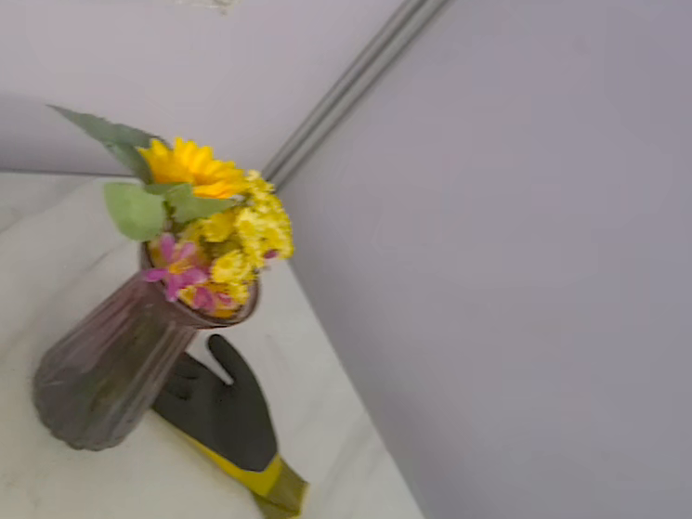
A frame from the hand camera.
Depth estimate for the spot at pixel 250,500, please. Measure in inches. 24.3 in.
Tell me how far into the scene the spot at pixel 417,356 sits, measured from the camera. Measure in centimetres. 87.7 cm.
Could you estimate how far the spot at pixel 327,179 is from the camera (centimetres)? 95.3 cm.
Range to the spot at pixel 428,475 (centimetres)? 87.0 cm.
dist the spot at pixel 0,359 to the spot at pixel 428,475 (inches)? 22.7 in.
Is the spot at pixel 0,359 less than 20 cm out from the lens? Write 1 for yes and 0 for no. 0
